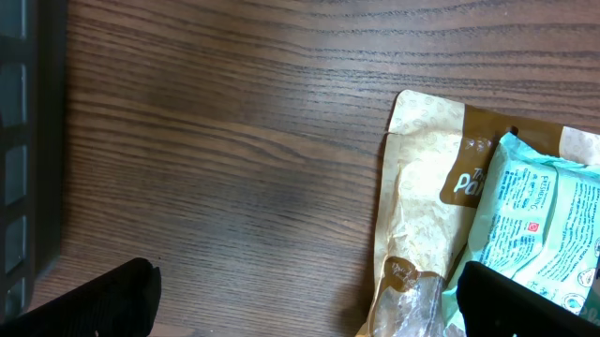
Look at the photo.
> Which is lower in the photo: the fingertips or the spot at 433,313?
In the photo, the spot at 433,313 appears lower than the fingertips.
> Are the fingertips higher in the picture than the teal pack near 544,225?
No.
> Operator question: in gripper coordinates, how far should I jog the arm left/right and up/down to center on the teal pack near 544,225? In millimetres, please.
To line the gripper up with the teal pack near 544,225 in its own frame, it should move 141 mm to the right and 33 mm down.
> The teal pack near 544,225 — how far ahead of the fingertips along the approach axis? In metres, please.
Still 0.071 m.
